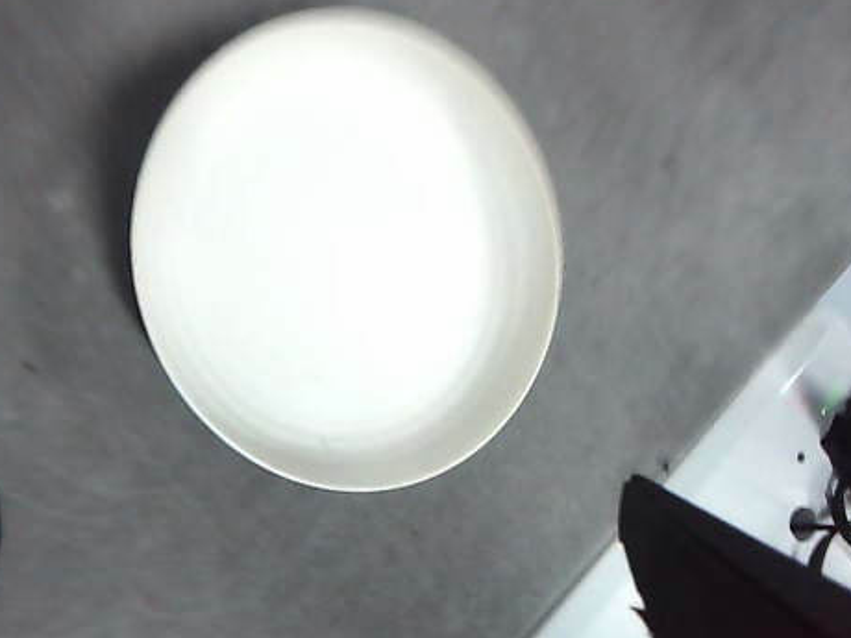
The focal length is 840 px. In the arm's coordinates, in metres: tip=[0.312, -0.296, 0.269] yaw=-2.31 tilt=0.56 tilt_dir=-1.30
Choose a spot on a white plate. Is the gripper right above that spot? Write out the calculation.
White plate: at (346, 246)
Going straight down, the gripper lands at: (132, 435)
Error right in the image ≈ 0.095 m
Error up in the image ≈ 0.085 m
Image right, in the arm's axes = (cos(yaw), sin(yaw)) = (cos(-2.31), sin(-2.31)) = (-0.674, -0.739)
Image up, in the arm's axes = (-sin(yaw), cos(yaw)) = (0.739, -0.674)
Move = error right · image right + error up · image up = 0.095 · (-0.674, -0.739) + 0.085 · (0.739, -0.674) = (-0.001, -0.127) m
Target = tip + move = (0.312, -0.296) + (-0.001, -0.127) = (0.311, -0.423) m
Length of the move = √((-0.001)² + (-0.127)²) = 0.127 m
Lined up (within 0.02 m)? 0.127 ≥ 0.02, so no
